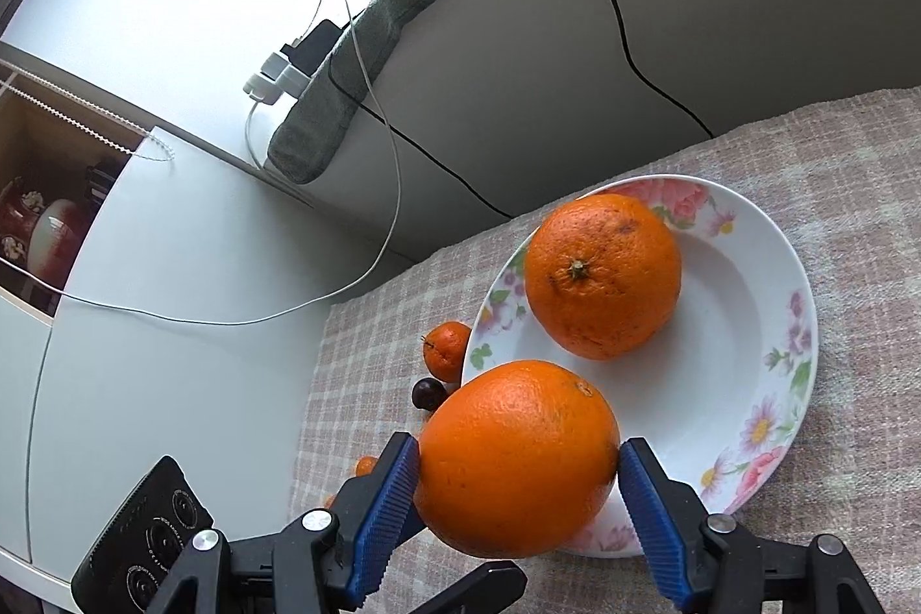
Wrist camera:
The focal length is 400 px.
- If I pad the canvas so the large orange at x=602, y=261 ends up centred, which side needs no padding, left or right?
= left
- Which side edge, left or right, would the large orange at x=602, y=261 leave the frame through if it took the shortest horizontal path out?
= right
